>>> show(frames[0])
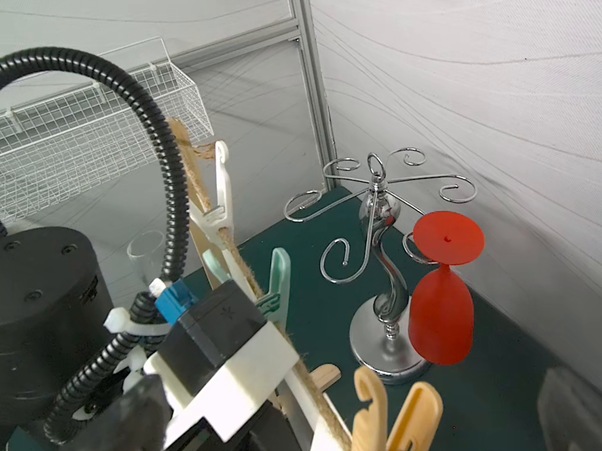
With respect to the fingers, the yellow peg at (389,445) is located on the right.
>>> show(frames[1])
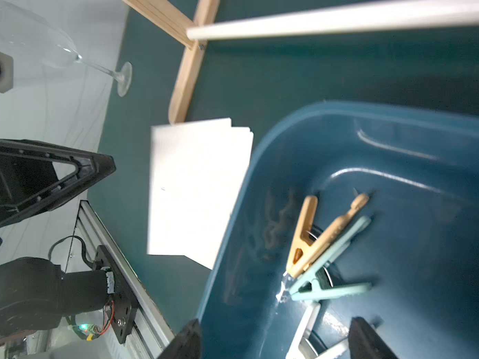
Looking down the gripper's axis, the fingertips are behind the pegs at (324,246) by 7.6 cm.
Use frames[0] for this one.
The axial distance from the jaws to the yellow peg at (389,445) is 3.0 cm.
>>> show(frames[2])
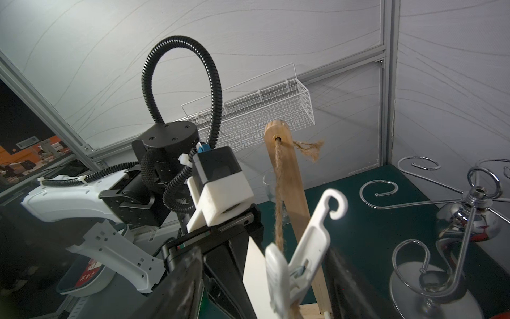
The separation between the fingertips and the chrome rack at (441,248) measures 32.1 cm.
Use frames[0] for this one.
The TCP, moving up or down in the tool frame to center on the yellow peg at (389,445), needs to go 6.7 cm down.
